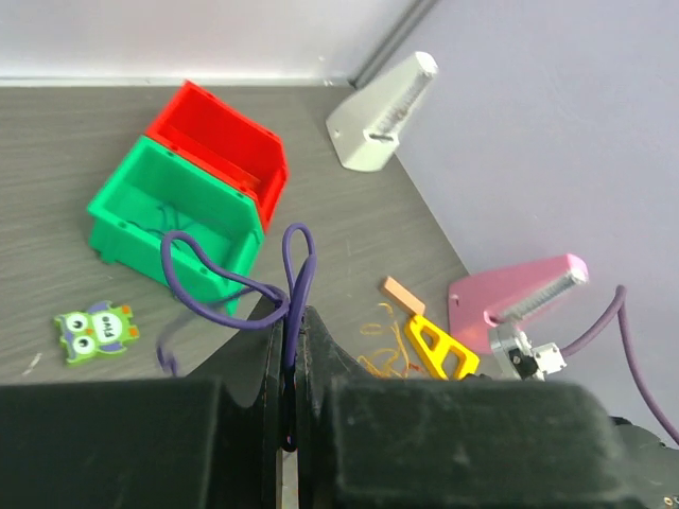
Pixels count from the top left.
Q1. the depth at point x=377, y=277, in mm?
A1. 703 millimetres

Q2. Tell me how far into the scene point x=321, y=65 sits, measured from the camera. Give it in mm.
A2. 847 millimetres

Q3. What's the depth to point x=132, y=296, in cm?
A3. 47.6 centimetres

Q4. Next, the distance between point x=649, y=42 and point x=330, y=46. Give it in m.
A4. 0.467 metres

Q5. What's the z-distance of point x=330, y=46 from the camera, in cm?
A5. 81.0 centimetres

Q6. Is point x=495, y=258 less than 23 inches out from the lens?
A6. nope

